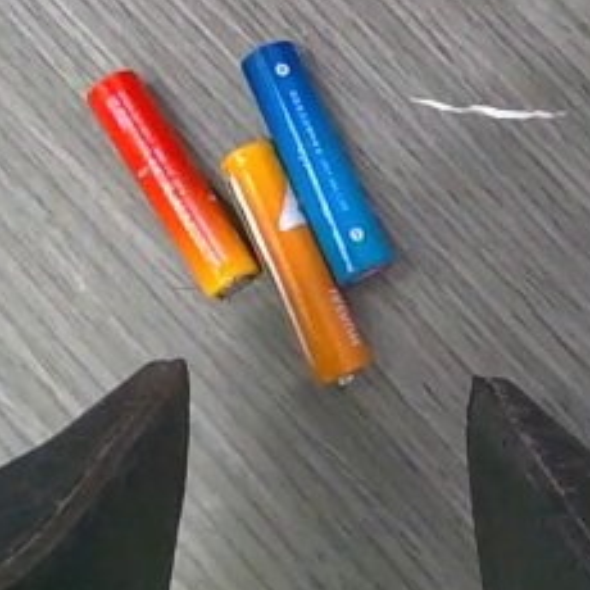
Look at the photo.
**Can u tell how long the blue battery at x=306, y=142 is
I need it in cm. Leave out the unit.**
4.2

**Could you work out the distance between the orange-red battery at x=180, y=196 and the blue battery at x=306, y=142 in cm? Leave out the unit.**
2.3

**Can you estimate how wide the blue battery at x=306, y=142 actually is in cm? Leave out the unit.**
1.1

